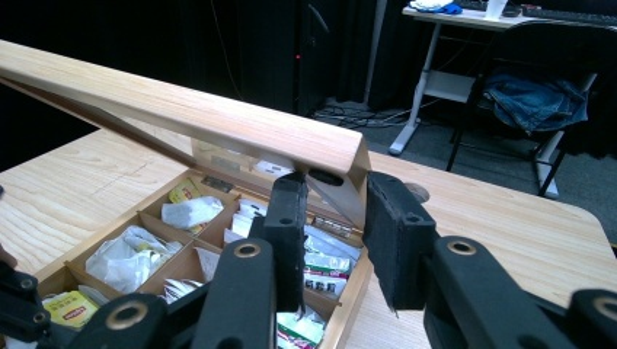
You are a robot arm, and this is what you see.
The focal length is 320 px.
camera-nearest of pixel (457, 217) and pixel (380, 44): pixel (457, 217)
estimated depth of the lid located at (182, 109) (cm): 10.0
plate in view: no
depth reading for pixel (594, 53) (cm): 118.0
